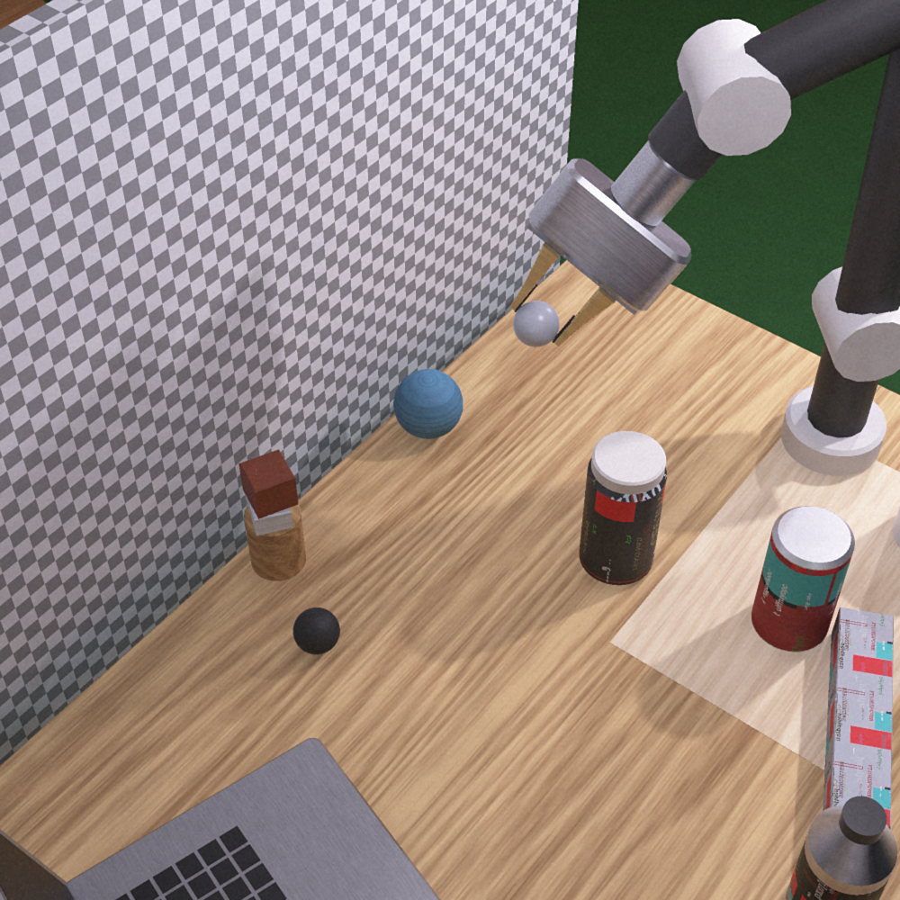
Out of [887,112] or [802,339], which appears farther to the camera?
[802,339]

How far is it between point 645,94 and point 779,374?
1880 millimetres

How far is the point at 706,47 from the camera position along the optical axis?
1.14m

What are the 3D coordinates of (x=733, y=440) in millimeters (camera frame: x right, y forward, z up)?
(273, 1437, 9)

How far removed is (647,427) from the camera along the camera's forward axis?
1.45m

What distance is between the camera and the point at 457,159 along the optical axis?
1410mm

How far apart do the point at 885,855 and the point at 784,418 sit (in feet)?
1.64

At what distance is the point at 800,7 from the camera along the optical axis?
136.84 inches

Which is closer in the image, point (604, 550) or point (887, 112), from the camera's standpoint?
point (887, 112)

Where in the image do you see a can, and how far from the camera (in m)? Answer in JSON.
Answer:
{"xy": [802, 578], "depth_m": 1.194}

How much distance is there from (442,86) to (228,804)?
64.3cm

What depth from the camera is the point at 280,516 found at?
126.3 cm

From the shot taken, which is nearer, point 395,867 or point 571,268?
point 395,867

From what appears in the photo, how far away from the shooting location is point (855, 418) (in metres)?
1.37

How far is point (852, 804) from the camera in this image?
3.360 feet

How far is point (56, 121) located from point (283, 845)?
0.56 metres

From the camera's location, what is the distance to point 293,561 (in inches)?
51.60

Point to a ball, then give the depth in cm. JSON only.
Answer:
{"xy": [316, 631], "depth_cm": 124.3}

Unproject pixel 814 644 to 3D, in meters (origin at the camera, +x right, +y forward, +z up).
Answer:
(0.309, 1.266, -0.165)
